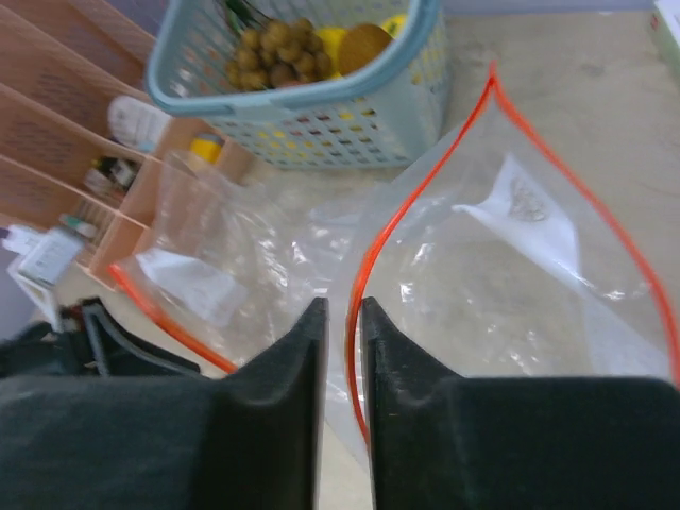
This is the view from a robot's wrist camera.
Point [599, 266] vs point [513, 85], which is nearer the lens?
Going with point [599, 266].

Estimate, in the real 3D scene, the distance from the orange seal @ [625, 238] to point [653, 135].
Looks like 102 mm.

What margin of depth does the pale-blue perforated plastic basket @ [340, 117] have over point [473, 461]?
Around 337 mm, I think.

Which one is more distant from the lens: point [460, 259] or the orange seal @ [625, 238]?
The more distant is point [460, 259].

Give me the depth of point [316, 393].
The depth is 89 mm.

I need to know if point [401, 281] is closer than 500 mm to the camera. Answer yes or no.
yes

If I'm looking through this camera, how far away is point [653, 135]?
Roughly 368 mm from the viewpoint.

